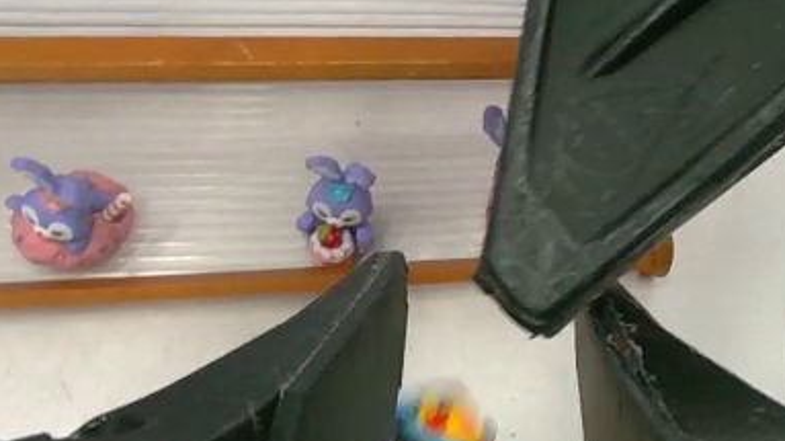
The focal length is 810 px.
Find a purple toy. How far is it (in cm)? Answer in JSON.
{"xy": [339, 206], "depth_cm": 45.7}
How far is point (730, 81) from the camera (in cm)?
11.2
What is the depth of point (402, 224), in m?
0.52
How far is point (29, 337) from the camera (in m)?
0.44
